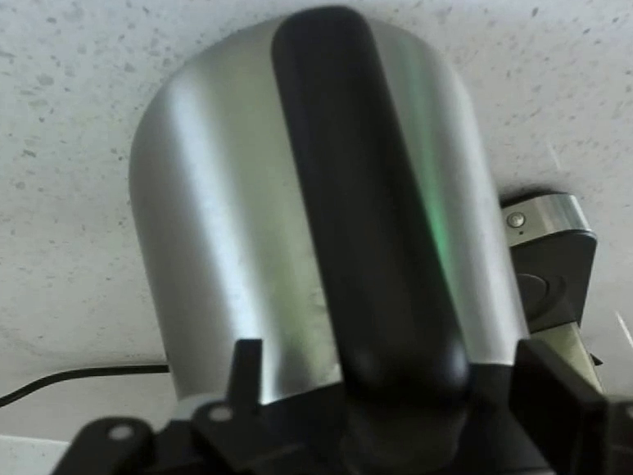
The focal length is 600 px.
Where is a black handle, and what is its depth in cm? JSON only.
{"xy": [394, 322], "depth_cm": 15.0}
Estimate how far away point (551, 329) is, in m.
0.47
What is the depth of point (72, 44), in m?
0.21
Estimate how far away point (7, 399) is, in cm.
44.3
